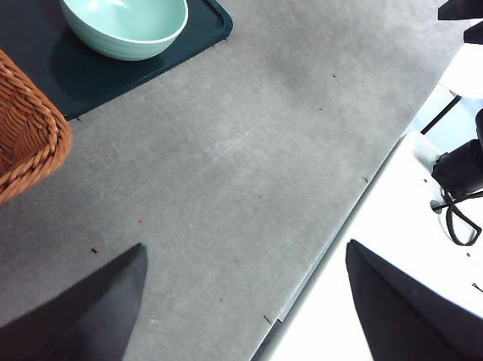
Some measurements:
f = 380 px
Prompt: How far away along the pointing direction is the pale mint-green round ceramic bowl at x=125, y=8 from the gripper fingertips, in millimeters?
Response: 347

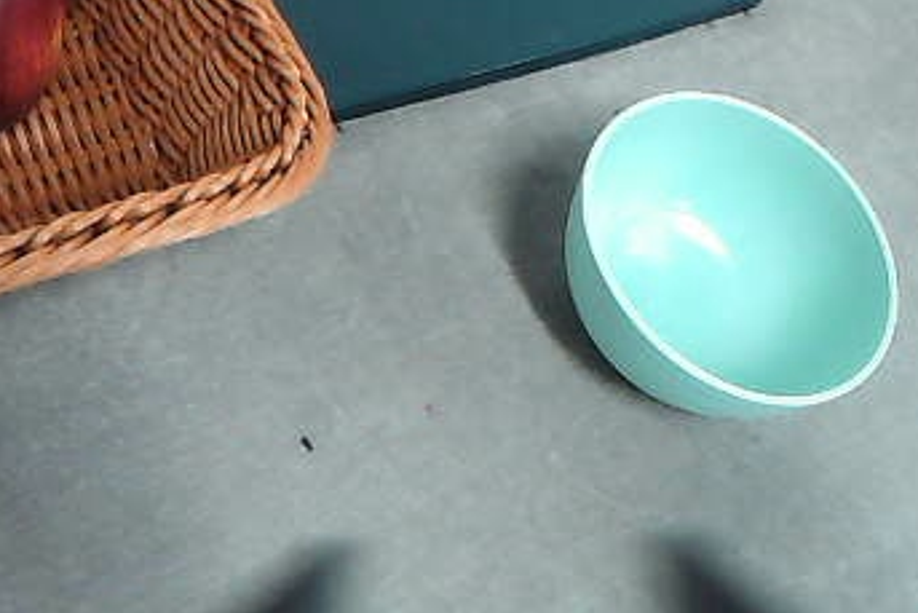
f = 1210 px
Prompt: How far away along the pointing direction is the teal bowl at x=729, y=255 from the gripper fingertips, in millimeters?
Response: 336

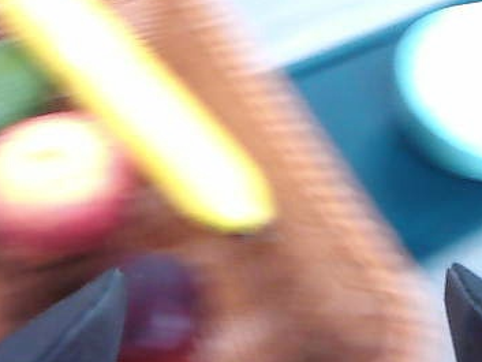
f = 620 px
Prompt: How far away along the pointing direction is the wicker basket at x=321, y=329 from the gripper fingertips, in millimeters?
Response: 153

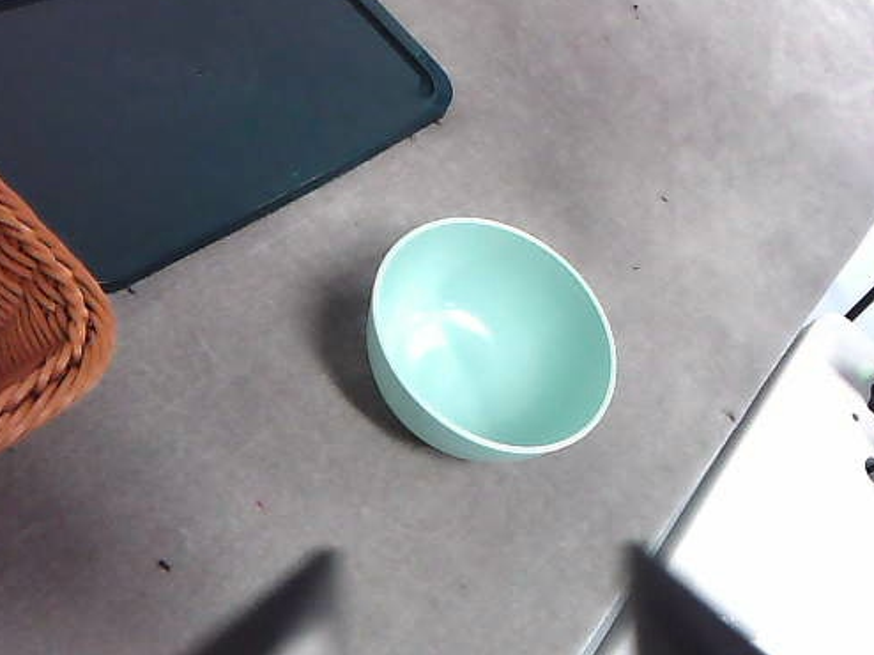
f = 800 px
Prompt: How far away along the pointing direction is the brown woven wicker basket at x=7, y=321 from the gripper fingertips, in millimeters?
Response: 171

